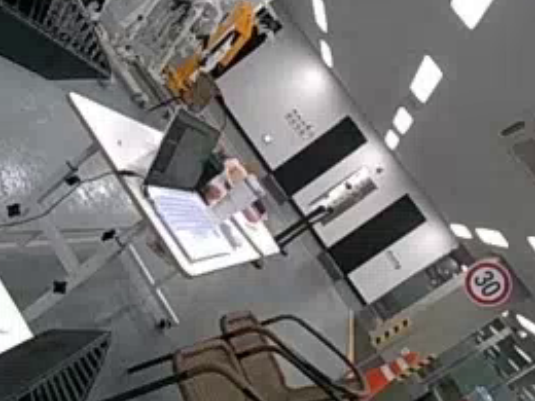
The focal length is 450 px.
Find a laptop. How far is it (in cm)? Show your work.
Position in the image: (184, 153)
Endpoints: (177, 114), (193, 259)
Apparent size = √((193 − 177)² + (259 − 114)²) = 146 px
Physical size ≈ 38.6 cm
Distance = focal length × physical size / apparent size = 450 × 38.6 / 146 = 119.0 cm
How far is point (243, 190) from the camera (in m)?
1.64
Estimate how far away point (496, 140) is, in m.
4.65
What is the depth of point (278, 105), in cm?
880.8
